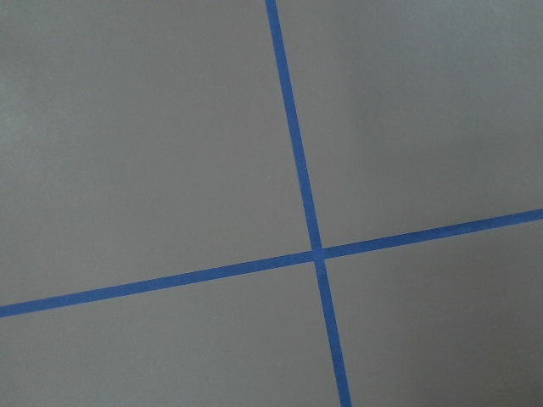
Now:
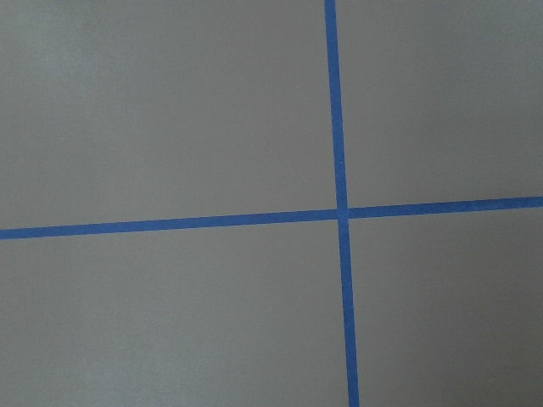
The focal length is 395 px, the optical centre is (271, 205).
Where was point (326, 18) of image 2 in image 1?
[278, 65]
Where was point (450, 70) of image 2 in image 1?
[401, 105]
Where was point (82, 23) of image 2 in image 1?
[26, 86]
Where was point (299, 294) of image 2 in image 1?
[284, 345]
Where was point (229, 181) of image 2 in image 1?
[198, 234]
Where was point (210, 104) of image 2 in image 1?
[171, 158]
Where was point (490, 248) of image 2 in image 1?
[465, 272]
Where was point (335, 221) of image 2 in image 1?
[312, 263]
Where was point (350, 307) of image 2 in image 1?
[338, 351]
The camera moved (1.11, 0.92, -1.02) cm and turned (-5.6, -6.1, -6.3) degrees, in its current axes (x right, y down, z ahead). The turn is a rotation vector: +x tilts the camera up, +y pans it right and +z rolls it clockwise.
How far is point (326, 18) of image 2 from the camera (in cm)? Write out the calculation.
Same point in image 1: (278, 65)
Lens distortion: small
Corrected for the turn = (278, 65) rotated by (5.6, 6.1, 6.3) degrees = (340, 22)
Shift in x = 340 − 326 = 14 px
Pixels from centre = 340 − 271 = 69 px
Depth = (focal length × move right − pixels from centre × move ahead) ÷ shift = (395 × 1.11 − 69 × (-1.02)) ÷ 14 = (438.45 − (-70.38)) ÷ 14 = 508.83 ÷ 14 = 36.3 cm
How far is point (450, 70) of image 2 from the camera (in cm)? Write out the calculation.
Same point in image 1: (401, 105)
Lens distortion: small
Corrected for the turn = (401, 105) rotated by (5.6, 6.1, 6.3) degrees = (468, 76)
Shift in x = 468 − 450 = 18 px
Pixels from centre = 468 − 271 = 197 px
Depth = (focal length × move right − pixels from centre × move ahead) ÷ shift = (395 × 1.11 − 197 × (-1.02)) ÷ 18 = (438.45 − (-200.94)) ÷ 18 = 639.39 ÷ 18 = 35.5 cm
